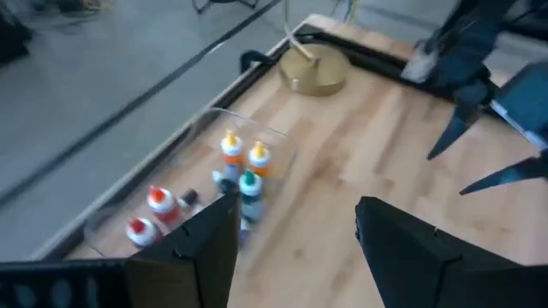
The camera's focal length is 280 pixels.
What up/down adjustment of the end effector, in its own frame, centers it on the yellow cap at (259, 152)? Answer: Down 3.2 inches
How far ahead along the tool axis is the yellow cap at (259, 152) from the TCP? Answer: Roughly 11.7 inches
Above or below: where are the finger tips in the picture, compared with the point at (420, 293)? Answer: Above
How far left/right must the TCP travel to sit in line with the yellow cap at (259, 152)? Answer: Left 1.4 inches
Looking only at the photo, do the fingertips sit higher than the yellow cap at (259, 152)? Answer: No
